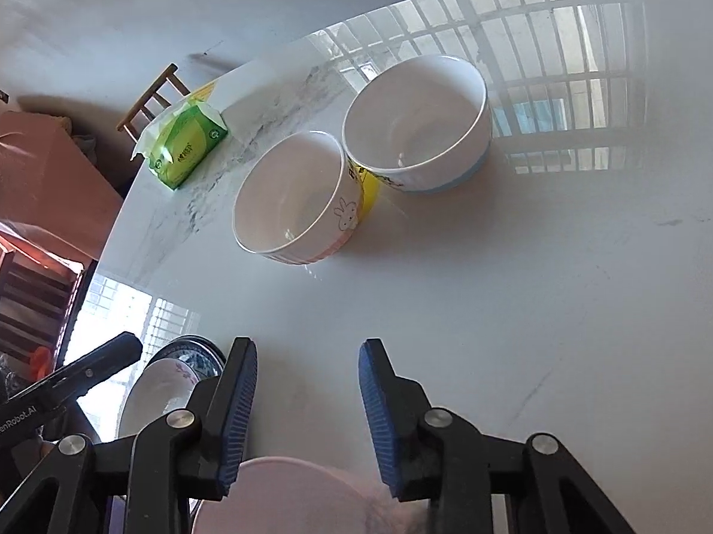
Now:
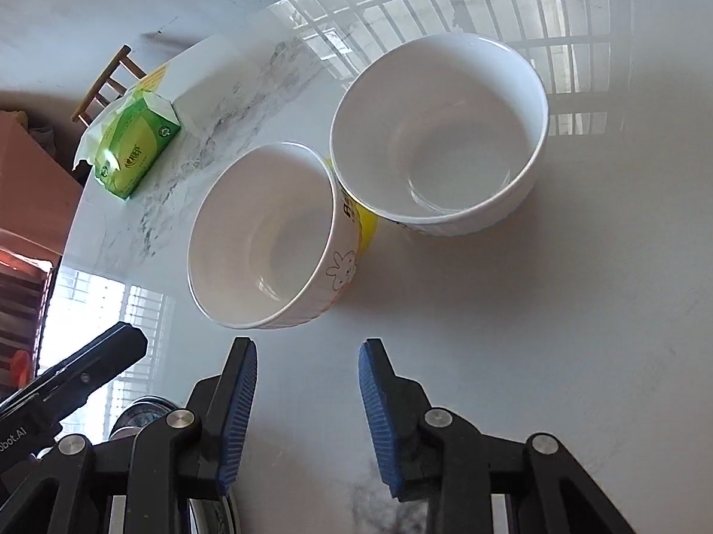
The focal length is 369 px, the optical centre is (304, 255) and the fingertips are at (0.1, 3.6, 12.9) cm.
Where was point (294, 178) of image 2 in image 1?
[317, 158]
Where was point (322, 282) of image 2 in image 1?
[330, 219]
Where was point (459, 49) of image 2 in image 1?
[445, 66]
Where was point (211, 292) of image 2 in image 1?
[249, 237]
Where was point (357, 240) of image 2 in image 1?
[358, 196]
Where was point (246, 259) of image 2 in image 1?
[278, 216]
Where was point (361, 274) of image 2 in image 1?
[362, 231]
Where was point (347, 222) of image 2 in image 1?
[352, 182]
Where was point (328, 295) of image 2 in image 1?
[334, 232]
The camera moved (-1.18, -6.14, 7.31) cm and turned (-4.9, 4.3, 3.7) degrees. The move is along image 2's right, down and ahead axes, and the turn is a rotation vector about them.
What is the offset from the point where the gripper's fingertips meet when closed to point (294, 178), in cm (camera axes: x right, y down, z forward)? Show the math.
In image 1: (317, 158)
Lens distortion: small
With the camera's turn undone = (317, 158) rotated by (4.9, -4.3, -3.7) degrees = (282, 124)
Disparity in y = 124 - 178 = -54 px
Pixels from centre = 124 - 255 = -131 px
Depth = (focal length * move down - pixels from centre * move ahead) / disparity = (369 * (-6.14) - (-131) * 7.31) / (-54) = (-2265.66 - (-957.61)) / (-54) = -1308.05 / (-54) = 24.2 cm
Right of the camera = (x - centre x) * depth / focal length = (294 - 304) * 24.2 / 369 = -0.7 cm
Down from the camera = (y - centre y) * depth / focal length = (178 - 255) * 24.2 / 369 = -5.0 cm
Offset = (right, down, depth) - fingertips = (-0.7, -5.0, 24.2) - (0.1, 3.6, 12.9) = (-0.8, -8.6, 11.3) cm
If I closed now, would that point be between the fingertips? no
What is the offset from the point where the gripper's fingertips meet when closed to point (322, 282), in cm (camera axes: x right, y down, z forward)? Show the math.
In image 1: (330, 219)
Lens distortion: small
With the camera's turn undone = (330, 219) rotated by (4.9, -4.3, -3.7) degrees = (299, 186)
Disparity in y = 186 - 282 = -96 px
Pixels from centre = 186 - 255 = -69 px
Depth = (focal length * move down - pixels from centre * move ahead) / disparity = (369 * (-6.14) - (-69) * 7.31) / (-96) = (-2265.66 - (-504.39)) / (-96) = -1761.27 / (-96) = 18.3 cm
Right of the camera = (x - centre x) * depth / focal length = (322 - 304) * 18.3 / 369 = 0.9 cm
Down from the camera = (y - centre y) * depth / focal length = (282 - 255) * 18.3 / 369 = 1.3 cm
Offset = (right, down, depth) - fingertips = (0.9, 1.3, 18.3) - (0.1, 3.6, 12.9) = (0.8, -2.3, 5.4) cm
If I closed now, would that point be between the fingertips? no
